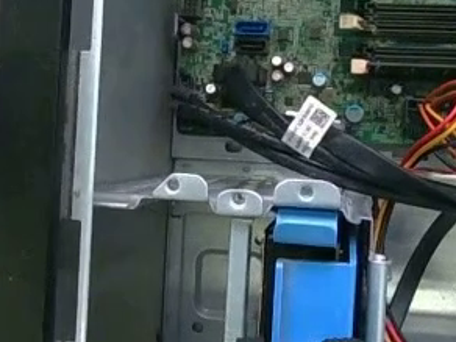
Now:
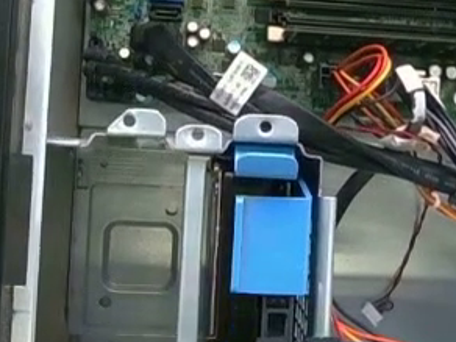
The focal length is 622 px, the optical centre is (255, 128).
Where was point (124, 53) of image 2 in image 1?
[210, 89]
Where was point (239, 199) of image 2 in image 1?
[279, 263]
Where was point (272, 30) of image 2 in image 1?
[355, 63]
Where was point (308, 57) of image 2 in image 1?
[396, 88]
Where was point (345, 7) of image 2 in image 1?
[437, 34]
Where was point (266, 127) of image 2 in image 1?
[307, 192]
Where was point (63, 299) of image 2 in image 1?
[156, 324]
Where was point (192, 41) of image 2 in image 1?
[277, 75]
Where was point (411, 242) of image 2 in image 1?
out of view
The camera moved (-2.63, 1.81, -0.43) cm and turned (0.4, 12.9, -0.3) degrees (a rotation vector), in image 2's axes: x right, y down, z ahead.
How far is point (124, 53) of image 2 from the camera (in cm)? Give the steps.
Match in image 1: (210, 89)
Lens distortion: small
With the camera's turn undone = (210, 89) rotated by (-0.4, -12.9, 0.3) degrees = (65, 91)
Parallax in x = 65 - 124 = -59 px
Pixels from centre = 65 - 255 = -190 px
Depth = (focal length * move right - pixels from centre * move ahead) / parallax = (622 * (-2.63) - (-190) * (-0.43)) / (-59) = (-1635.86 - 81.7) / (-59) = -1717.56 / (-59) = 29.1 cm
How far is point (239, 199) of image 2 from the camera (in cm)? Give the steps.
Match in image 1: (279, 263)
Lens distortion: small
With the camera's turn undone = (279, 263) rotated by (-0.4, -12.9, 0.3) degrees = (137, 270)
Parallax in x = 137 - 239 = -102 px
Pixels from centre = 137 - 255 = -118 px
Depth = (focal length * move right - pixels from centre * move ahead) / parallax = (622 * (-2.63) - (-118) * (-0.43)) / (-102) = (-1635.86 - 50.74) / (-102) = -1686.6 / (-102) = 16.5 cm
